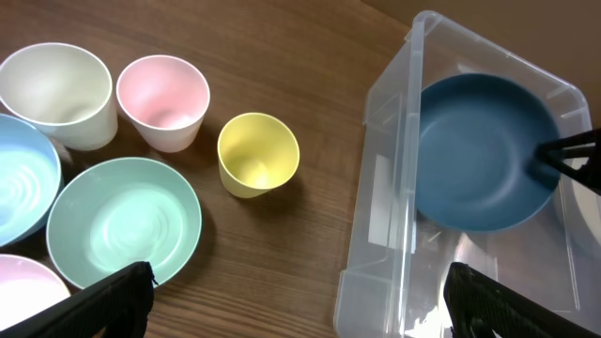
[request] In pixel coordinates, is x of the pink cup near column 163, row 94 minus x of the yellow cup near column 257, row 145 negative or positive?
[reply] negative
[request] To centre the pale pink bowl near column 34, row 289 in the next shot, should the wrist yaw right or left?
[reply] left
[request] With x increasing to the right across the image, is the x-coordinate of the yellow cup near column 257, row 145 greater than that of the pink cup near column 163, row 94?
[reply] yes
